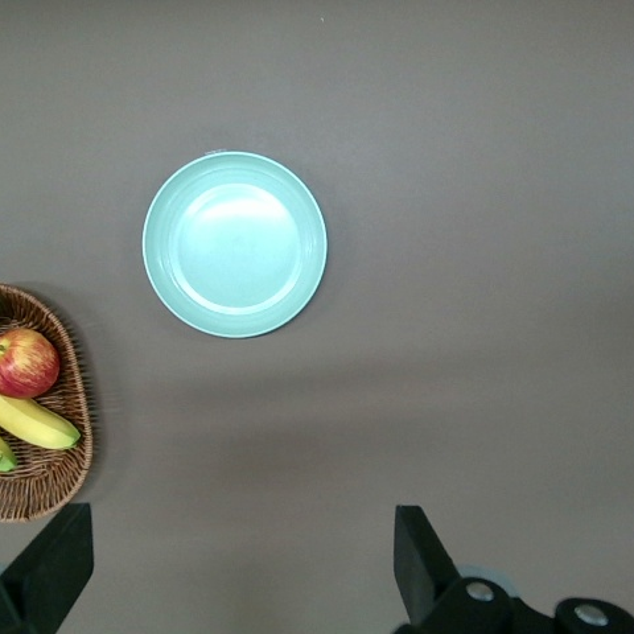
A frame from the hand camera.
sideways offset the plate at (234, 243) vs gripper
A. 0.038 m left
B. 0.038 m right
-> A
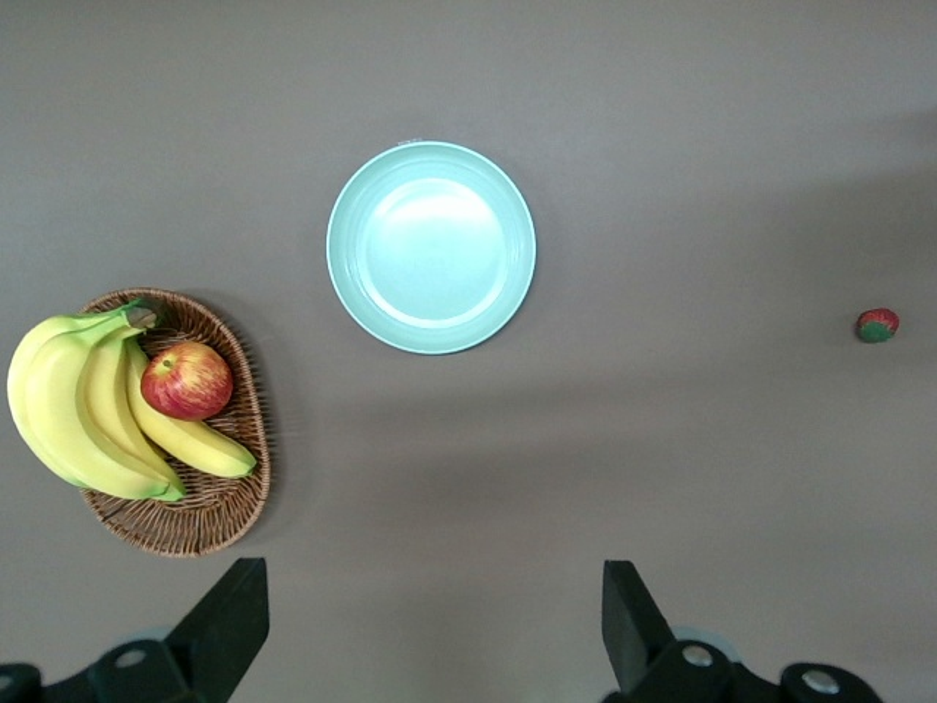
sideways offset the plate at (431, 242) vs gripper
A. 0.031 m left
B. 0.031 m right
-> A
